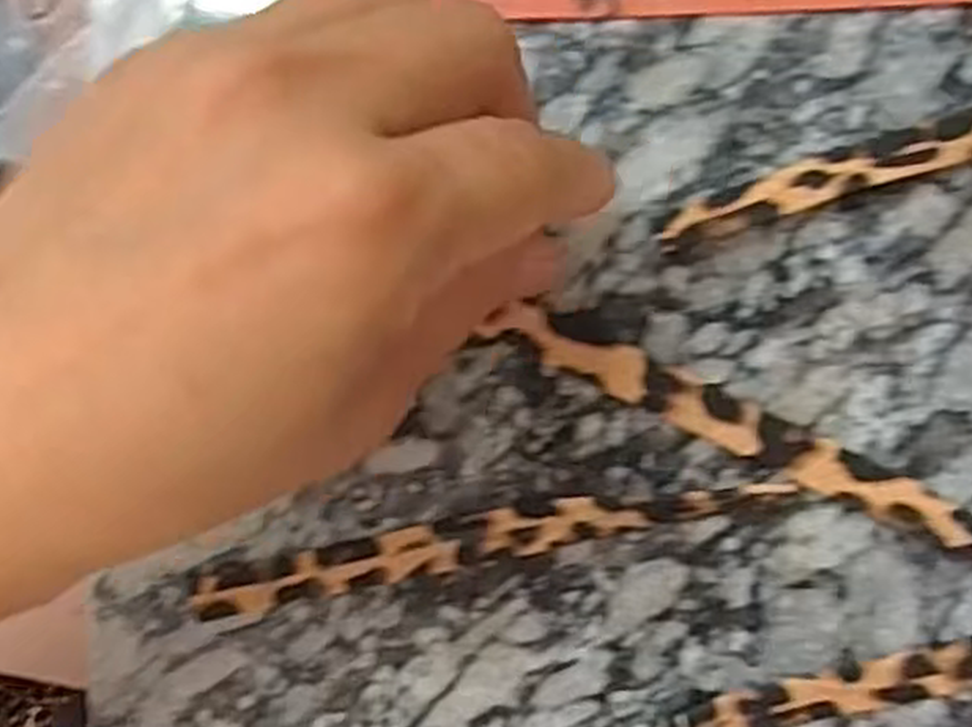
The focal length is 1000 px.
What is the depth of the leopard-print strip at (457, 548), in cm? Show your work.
Edges: (191, 610), (777, 479)
Physical span ≈ 13.2 cm
Span in the image = sqrt((777 - 191)^2 + (610 - 479)^2) = 600 px
Distance from the camera = focal length * physical span / span in the image = 1000 * 13.2 / 600 = 22.0 cm
